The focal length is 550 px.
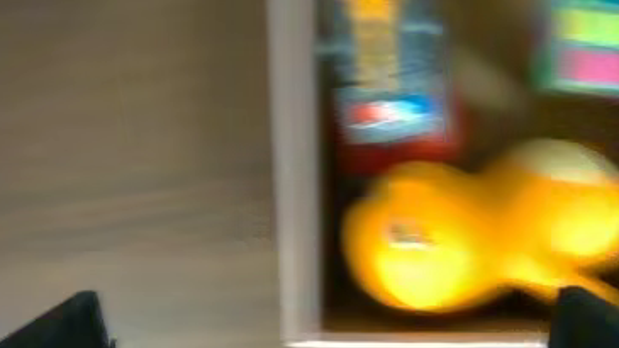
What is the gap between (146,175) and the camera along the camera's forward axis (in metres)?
0.340

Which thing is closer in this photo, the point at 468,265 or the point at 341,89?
the point at 468,265

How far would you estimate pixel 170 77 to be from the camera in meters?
0.336

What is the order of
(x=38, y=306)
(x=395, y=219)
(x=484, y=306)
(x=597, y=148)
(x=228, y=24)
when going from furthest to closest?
(x=38, y=306)
(x=228, y=24)
(x=597, y=148)
(x=484, y=306)
(x=395, y=219)

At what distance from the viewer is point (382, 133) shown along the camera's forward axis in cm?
24.6

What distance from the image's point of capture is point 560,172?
0.784 feet

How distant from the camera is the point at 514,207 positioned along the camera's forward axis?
0.236 metres

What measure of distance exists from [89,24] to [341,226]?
204 mm

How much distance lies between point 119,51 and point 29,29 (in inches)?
2.46

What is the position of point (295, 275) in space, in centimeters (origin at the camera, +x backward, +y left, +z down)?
(-22.6, 0.5, 4.0)

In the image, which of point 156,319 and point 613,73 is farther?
point 156,319

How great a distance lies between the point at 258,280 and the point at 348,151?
4.24 inches

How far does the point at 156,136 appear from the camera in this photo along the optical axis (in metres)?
0.339

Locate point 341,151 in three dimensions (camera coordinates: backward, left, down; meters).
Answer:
(-0.277, -0.017, -0.011)

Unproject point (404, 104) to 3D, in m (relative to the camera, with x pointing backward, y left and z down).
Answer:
(-0.243, -0.043, -0.031)

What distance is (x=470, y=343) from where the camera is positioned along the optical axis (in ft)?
0.697

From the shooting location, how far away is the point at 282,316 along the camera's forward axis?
0.330 metres

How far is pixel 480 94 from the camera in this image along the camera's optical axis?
0.308 metres

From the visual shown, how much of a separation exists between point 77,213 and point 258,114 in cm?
12.8

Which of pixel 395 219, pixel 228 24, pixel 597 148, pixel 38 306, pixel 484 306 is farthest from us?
pixel 38 306

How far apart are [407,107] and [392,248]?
0.210 feet

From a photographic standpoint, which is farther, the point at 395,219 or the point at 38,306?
the point at 38,306

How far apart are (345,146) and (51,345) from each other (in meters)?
0.198
